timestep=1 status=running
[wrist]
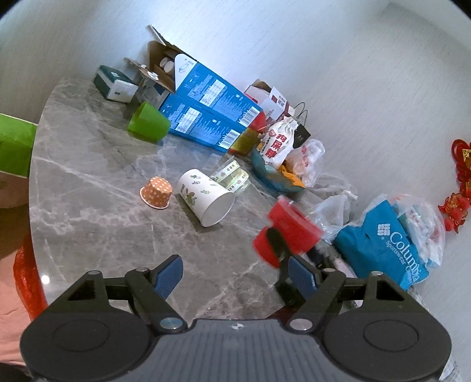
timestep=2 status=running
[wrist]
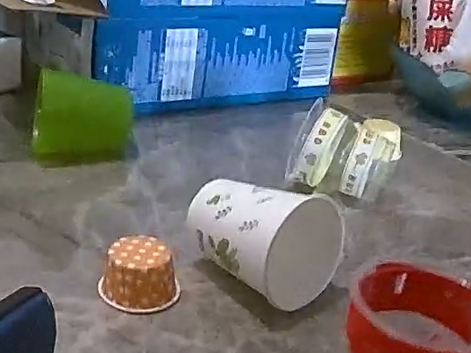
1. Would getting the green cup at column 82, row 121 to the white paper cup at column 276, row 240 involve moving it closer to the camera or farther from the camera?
closer
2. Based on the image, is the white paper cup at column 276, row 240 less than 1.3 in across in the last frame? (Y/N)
N
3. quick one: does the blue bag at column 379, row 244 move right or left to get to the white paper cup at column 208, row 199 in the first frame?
left
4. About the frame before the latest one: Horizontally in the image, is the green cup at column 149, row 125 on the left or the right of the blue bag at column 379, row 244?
left
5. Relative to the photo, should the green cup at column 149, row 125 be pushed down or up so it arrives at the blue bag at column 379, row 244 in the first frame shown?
down
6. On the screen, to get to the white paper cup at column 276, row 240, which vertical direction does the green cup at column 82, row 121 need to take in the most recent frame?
down
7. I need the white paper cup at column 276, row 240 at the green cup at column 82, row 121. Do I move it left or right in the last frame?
left
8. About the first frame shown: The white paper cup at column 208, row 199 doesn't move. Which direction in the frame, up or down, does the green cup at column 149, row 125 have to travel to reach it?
down
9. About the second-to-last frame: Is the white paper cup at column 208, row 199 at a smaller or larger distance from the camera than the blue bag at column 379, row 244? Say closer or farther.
closer
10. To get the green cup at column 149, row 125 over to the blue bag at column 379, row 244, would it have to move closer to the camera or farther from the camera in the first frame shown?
farther
